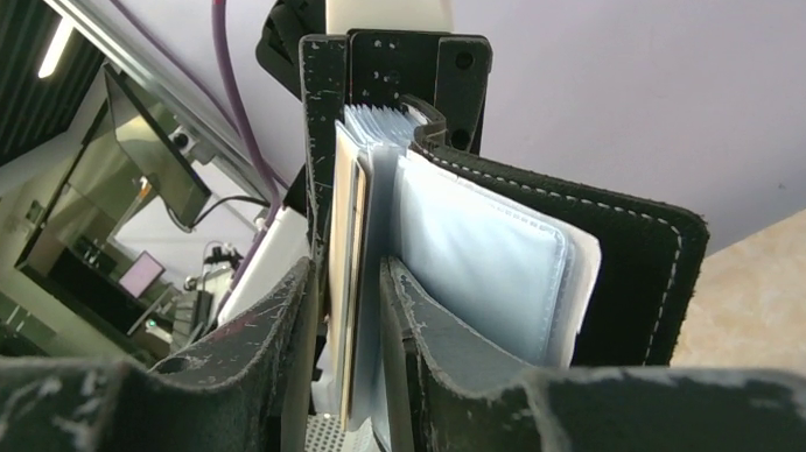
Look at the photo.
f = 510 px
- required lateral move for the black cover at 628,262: Right.
